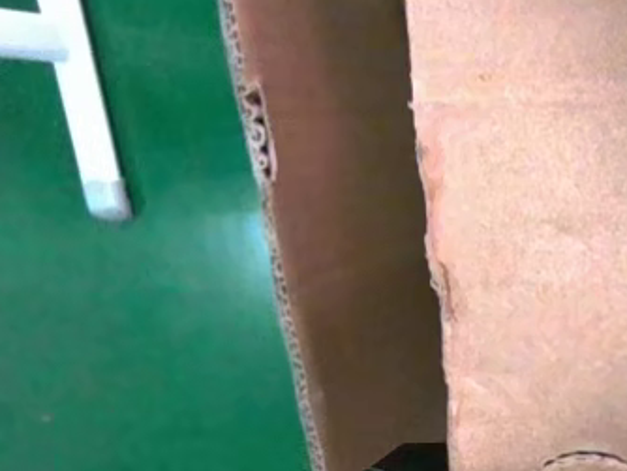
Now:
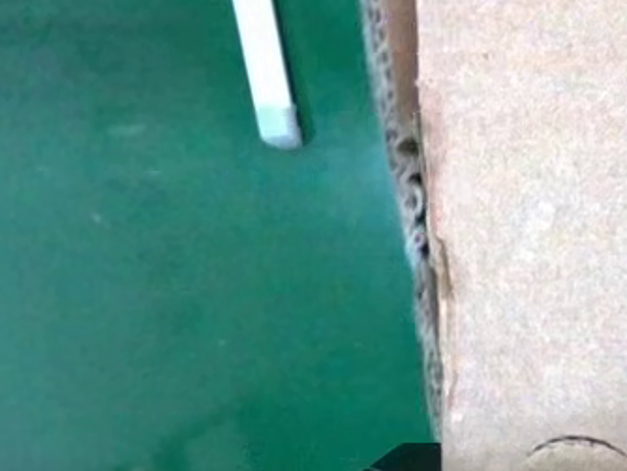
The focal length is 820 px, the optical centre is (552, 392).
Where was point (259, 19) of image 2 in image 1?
[86, 97]
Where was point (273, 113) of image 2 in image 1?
[101, 186]
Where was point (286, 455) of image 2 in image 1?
out of view
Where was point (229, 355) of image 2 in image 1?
[54, 433]
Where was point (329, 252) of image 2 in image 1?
[159, 321]
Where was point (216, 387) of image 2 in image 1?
[39, 467]
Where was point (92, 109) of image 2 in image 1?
out of view
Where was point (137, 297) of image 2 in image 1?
out of view
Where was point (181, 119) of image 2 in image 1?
out of view
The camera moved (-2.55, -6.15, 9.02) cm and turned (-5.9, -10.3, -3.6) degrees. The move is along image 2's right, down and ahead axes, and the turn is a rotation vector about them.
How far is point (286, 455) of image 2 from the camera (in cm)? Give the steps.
Match in image 1: out of view, so can't triangulate
Estimated depth ≈ 146.9 cm
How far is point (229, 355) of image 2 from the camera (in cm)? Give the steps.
Match in image 1: (54, 433)
Lens distortion: small
With the camera's turn undone = (54, 433) rotated by (5.9, 10.3, 3.6) degrees = (238, 324)
Shift in y = 324 - 355 = -31 px
Pixels from centre = 324 - 392 = -68 px
Depth = (focal length · move down - pixels from centre · move ahead) / shift = (820 · (-6.15) - (-68) · 9.02) / (-31) = (-5043 - (-613.36)) / (-31) = -4429.64 / (-31) = 142.9 cm
